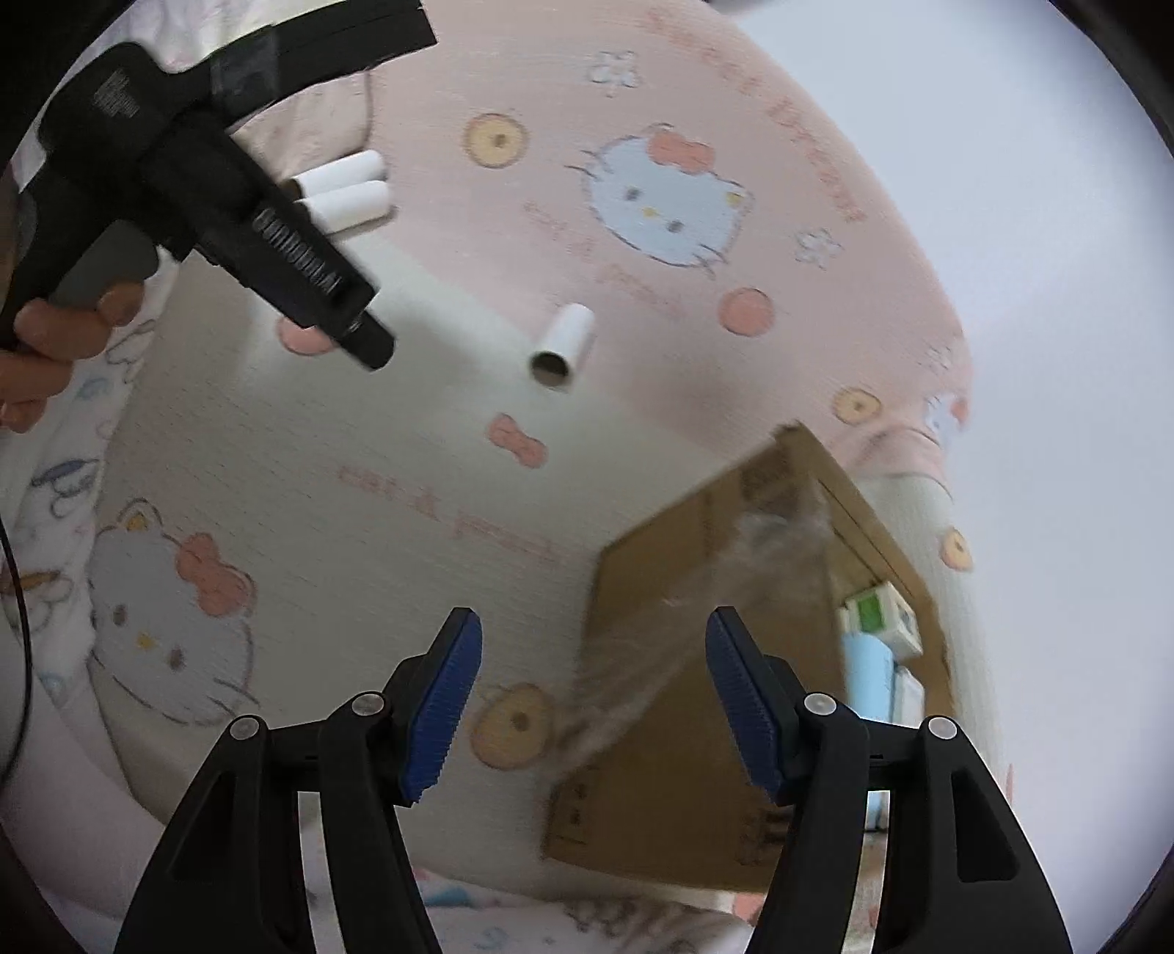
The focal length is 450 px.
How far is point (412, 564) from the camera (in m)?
0.263
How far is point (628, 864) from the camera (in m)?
0.172
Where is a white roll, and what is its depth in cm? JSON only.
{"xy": [564, 346], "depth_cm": 45.0}
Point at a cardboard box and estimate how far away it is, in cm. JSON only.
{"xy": [666, 806], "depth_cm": 18.3}
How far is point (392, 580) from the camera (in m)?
0.250
